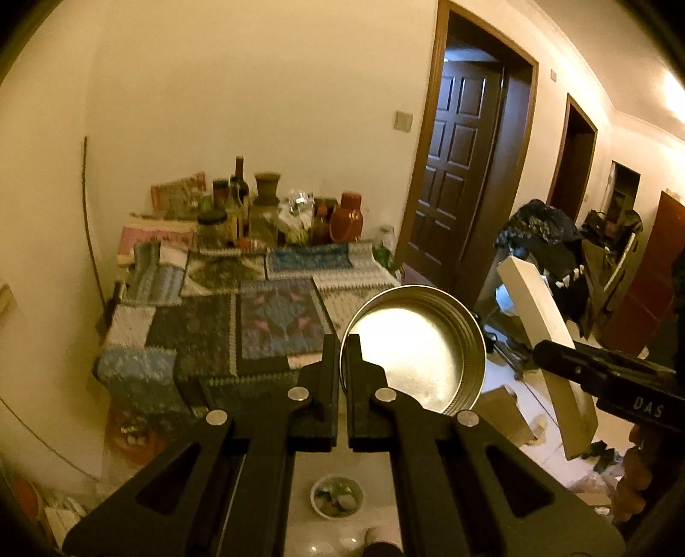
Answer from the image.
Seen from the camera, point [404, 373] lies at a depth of 0.14m.
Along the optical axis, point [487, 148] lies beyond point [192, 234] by 0.75m.
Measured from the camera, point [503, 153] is 1.32m away.
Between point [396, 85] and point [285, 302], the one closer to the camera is point [285, 302].
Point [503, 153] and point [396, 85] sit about 0.93m from each other.
